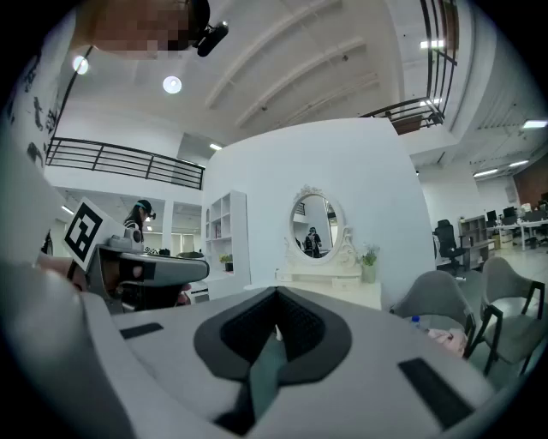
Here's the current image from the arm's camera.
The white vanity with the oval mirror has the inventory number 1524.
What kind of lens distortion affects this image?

Wide-angle fisheye distortion

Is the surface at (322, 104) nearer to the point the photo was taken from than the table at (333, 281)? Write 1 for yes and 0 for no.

0

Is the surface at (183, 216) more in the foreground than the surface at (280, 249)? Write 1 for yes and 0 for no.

0

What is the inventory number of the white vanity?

1524

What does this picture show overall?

A fisheye view past a gripper into a bright, high-ceilinged office space with a white vanity and mirror, grey chairs, shelves, desks and a person wearing a headset.

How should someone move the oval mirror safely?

Hold its frame firmly with both hands and keep it upright, avoiding pressure on the glass.

